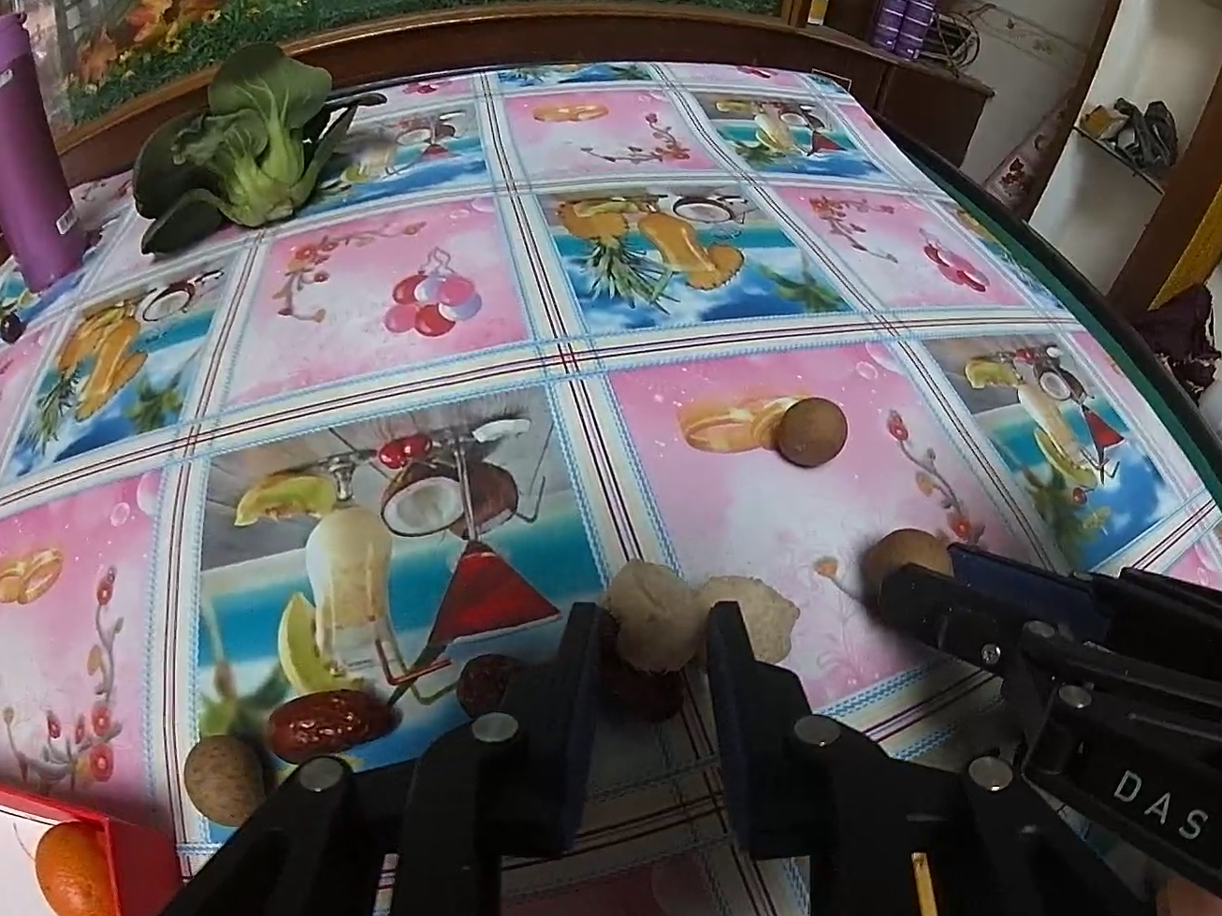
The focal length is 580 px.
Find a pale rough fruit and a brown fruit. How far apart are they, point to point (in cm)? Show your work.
Pale rough fruit: pixel (768, 614), depth: about 13.4 cm
Brown fruit: pixel (815, 428), depth: about 17.3 cm
Gap in the image plane: about 5.3 cm
Depth gap = 17.3 - 13.4 = 3.9 cm
Straight-line distance = sqrt(gap in the image plane^2 + depth gap^2) = sqrt(5.3^2 + 3.9^2) = 6.6 cm
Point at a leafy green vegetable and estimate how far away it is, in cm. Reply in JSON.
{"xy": [248, 158], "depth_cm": 20.8}
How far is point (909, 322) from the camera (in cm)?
24.8
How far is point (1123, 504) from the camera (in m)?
0.199
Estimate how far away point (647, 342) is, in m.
0.212
